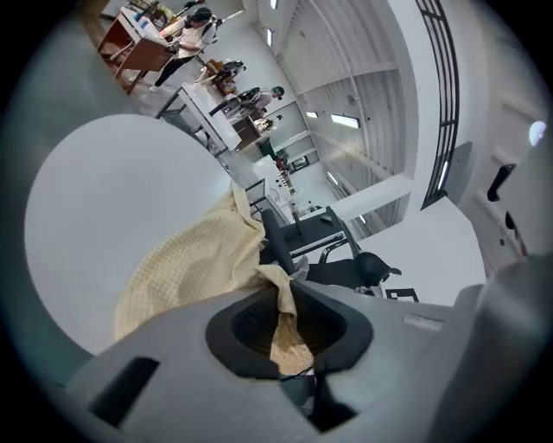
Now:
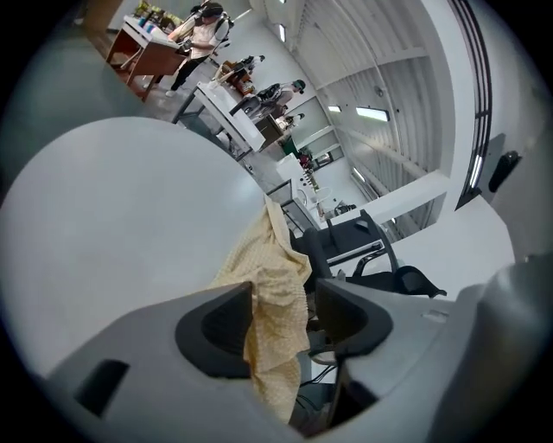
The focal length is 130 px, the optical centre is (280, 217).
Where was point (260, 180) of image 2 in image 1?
[237, 179]
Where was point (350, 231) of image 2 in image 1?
[315, 225]
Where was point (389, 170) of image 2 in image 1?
[360, 175]
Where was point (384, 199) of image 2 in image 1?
[351, 198]
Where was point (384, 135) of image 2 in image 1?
[355, 141]
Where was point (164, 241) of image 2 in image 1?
[167, 198]
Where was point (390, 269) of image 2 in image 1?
[351, 257]
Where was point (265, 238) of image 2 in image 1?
[228, 210]
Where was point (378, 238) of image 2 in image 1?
[340, 230]
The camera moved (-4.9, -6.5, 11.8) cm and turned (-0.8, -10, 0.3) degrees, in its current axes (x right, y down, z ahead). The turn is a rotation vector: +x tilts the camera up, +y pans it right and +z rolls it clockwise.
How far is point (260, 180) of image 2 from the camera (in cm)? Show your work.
Match in image 1: (237, 179)
Lens distortion: small
Corrected for the turn = (237, 179) rotated by (0.8, 10, -0.3) degrees = (261, 179)
Parallax in x = 261 - 260 = 1 px, too small to triangulate
Estimated depth ≈ 253.8 cm
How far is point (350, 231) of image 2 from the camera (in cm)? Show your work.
Match in image 1: (315, 225)
Lens distortion: small
Corrected for the turn = (315, 225) rotated by (0.8, 10, -0.3) degrees = (341, 223)
Parallax in x = 341 - 350 = -9 px, too small to triangulate
Estimated depth ≈ 95.2 cm
